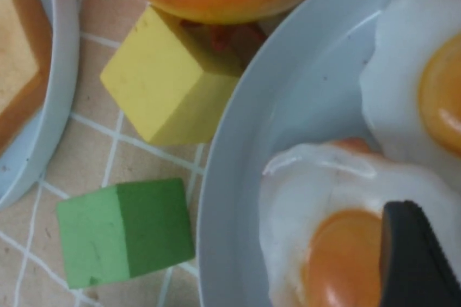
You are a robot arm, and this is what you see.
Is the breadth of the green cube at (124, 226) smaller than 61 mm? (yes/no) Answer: Yes
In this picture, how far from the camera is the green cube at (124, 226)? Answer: 7.4 in
